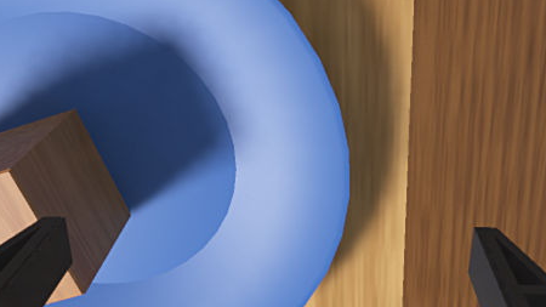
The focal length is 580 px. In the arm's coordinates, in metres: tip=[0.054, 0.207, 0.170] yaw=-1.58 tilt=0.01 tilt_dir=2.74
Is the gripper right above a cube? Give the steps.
Cube: pixel (23, 192)
Where the gripper would land: (297, 76)
Error right in the picture ≈ -0.087 m
Error up in the picture ≈ -0.029 m
Picture right, in the arm's axes = (cos(yaw), sin(yaw)) = (cos(-1.58), sin(-1.58)) = (-0.009, -1.000)
Picture up, in the arm's axes = (-sin(yaw), cos(yaw)) = (1.000, -0.009)
Move = error right · picture right + error up · picture up = -0.087 · (-0.009, -1.000) + (-0.029) · (1.000, -0.009) = (-0.028, 0.087) m
Goal = tip + move = (0.054, 0.207) + (-0.028, 0.087) = (0.026, 0.294) m
Length of the move = √((-0.028)² + 0.087²) = 0.091 m
Lined up (within 0.02 m)? 0.091 ≥ 0.02, so no
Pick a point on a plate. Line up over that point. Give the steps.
Plate: pixel (157, 112)
Where the gripper would land: (297, 76)
Error right in the picture ≈ -0.057 m
Error up in the picture ≈ -0.022 m
Picture right, in the arm's axes = (cos(yaw), sin(yaw)) = (cos(-1.58), sin(-1.58)) = (-0.009, -1.000)
Picture up, in the arm's axes = (-sin(yaw), cos(yaw)) = (1.000, -0.009)
Move = error right · picture right + error up · picture up = -0.057 · (-0.009, -1.000) + (-0.022) · (1.000, -0.009) = (-0.021, 0.057) m
Goal = tip + move = (0.054, 0.207) + (-0.021, 0.057) = (0.033, 0.264) m
Length of the move = √((-0.021)² + 0.057²) = 0.061 m
Lined up before the move (within 0.02 m)? 0.061 ≥ 0.02, so no
